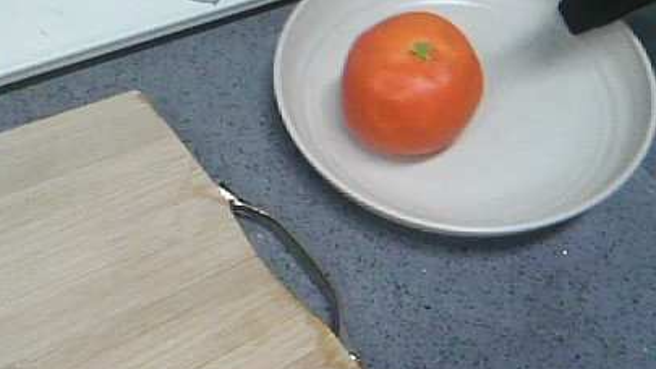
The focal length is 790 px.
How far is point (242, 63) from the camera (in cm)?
44.1
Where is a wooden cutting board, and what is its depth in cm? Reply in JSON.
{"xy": [25, 292], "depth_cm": 31.7}
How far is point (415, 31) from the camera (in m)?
0.39
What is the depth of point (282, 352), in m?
0.32
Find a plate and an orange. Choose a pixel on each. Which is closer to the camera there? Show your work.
Plate: at (558, 135), depth ≈ 43.9 cm
Orange: at (413, 75), depth ≈ 37.8 cm
Comparison: 37.8 < 43.9
Answer: orange
